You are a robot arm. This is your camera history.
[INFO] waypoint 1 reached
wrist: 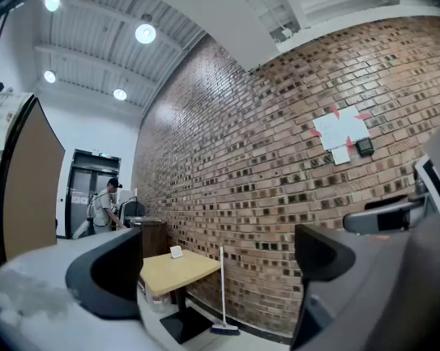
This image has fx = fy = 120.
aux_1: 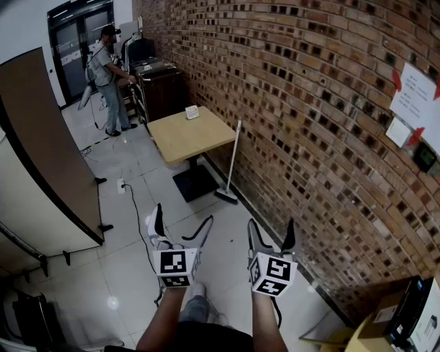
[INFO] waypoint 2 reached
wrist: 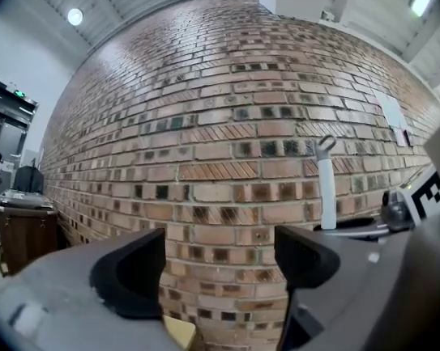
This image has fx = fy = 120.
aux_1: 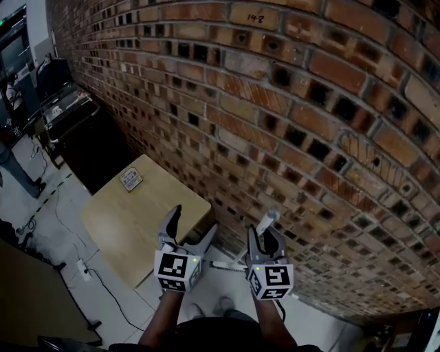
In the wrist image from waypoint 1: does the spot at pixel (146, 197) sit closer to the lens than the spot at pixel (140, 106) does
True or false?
True.

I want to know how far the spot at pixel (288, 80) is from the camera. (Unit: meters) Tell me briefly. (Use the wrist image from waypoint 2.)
It's about 0.34 metres away.

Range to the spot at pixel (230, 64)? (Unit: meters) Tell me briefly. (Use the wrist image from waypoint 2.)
Close to 0.40 metres.

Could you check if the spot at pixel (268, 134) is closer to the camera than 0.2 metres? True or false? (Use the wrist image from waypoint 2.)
False.

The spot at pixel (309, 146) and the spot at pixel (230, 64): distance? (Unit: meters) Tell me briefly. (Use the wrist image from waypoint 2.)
About 0.45 metres apart.

